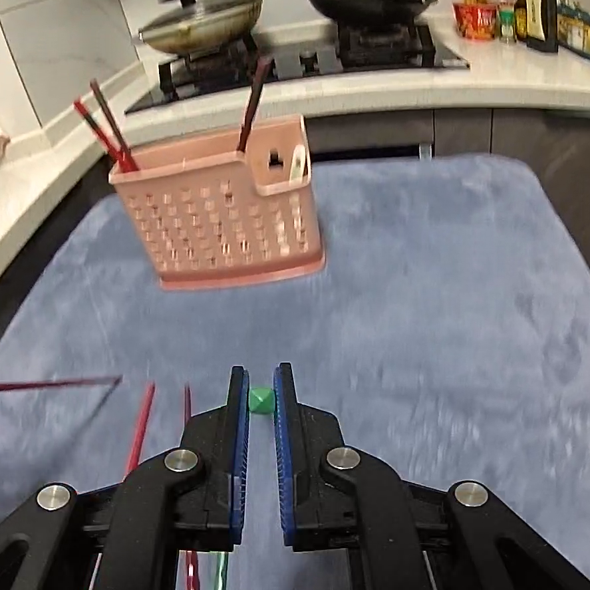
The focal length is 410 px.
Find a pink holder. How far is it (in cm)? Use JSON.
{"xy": [217, 217], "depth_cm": 37.9}
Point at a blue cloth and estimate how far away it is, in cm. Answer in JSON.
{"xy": [453, 330], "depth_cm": 33.0}
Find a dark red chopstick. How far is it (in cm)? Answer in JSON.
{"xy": [95, 87], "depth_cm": 37.6}
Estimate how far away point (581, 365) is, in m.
0.27
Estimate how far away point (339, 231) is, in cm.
46.0
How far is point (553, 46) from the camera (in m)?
0.71
